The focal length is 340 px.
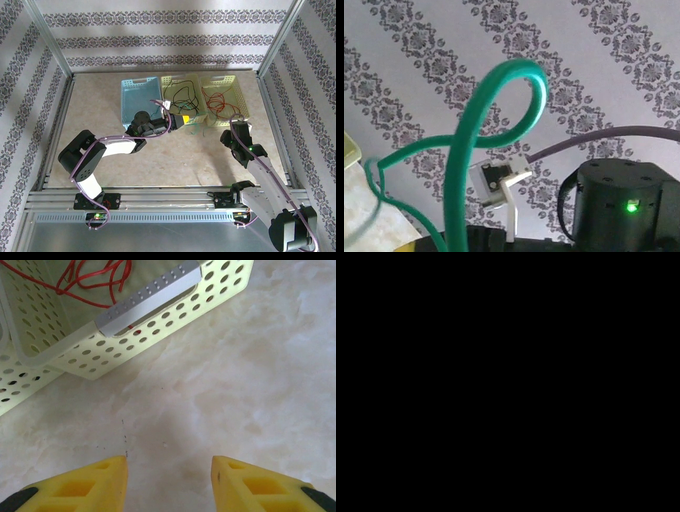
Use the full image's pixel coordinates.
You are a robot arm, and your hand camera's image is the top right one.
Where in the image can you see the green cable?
(455, 190)

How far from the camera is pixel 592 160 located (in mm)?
278

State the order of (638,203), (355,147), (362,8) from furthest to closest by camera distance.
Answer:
(362,8) → (355,147) → (638,203)

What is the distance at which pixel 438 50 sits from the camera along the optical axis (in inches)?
23.58

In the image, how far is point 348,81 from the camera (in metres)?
0.602

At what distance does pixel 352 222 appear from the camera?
428mm

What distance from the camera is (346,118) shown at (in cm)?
60.9

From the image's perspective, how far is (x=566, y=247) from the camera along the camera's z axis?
0.899ft

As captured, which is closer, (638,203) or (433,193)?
(638,203)

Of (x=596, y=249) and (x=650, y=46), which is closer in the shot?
(x=596, y=249)

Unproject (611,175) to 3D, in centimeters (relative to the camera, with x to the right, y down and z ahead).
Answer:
(7.1, 3.6, 25.3)

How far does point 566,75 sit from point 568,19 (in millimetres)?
90

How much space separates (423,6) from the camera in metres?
0.591

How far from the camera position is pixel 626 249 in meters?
0.244

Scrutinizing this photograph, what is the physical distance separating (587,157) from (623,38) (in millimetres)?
207

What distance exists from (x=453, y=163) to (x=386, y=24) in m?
0.609

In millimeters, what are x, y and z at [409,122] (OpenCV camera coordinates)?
(-188, -7, 611)

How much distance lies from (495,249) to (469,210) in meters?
0.391
